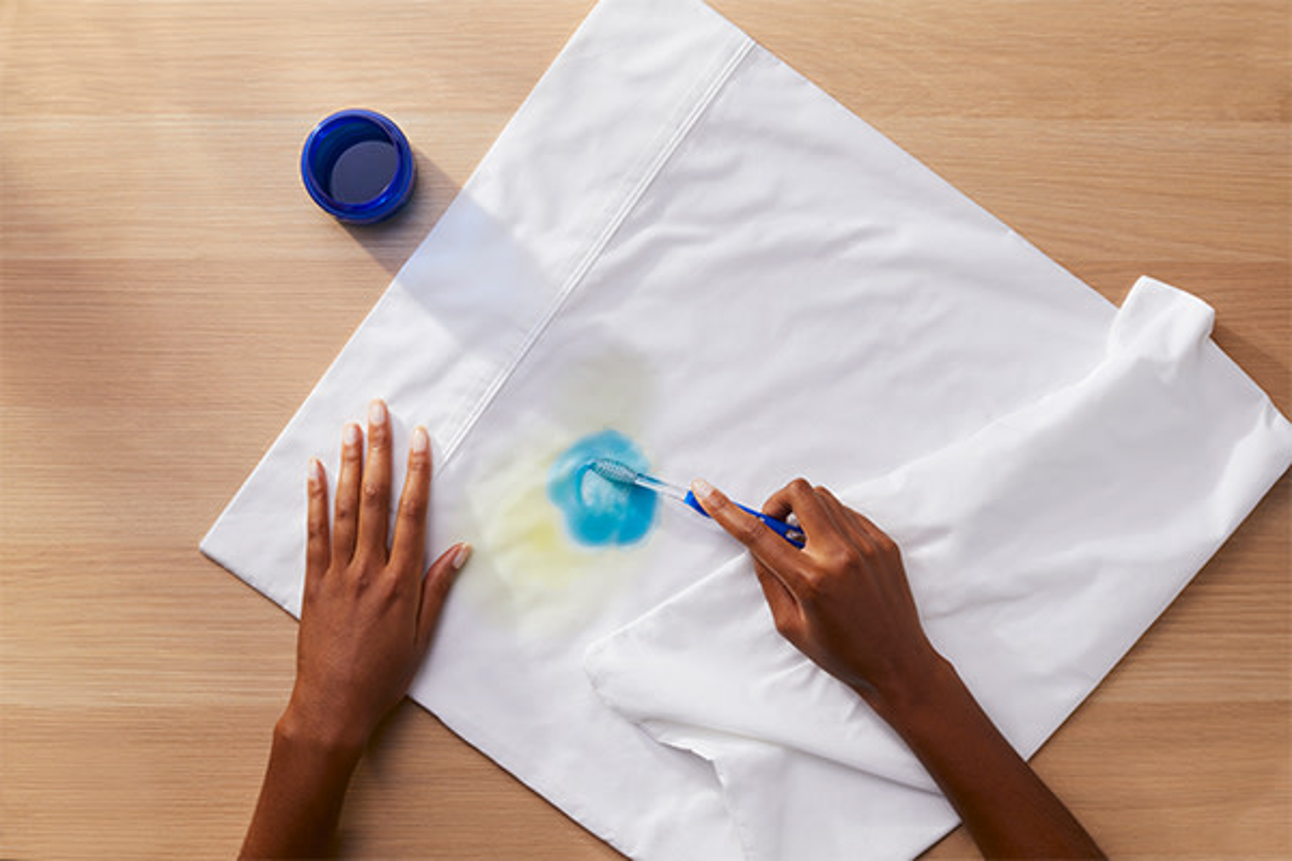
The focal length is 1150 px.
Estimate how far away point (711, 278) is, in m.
0.65
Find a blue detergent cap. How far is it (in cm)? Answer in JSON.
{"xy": [358, 166], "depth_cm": 63.9}
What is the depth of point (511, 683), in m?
0.64
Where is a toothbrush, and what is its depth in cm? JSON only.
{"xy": [683, 496], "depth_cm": 64.0}
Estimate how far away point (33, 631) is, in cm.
64.9
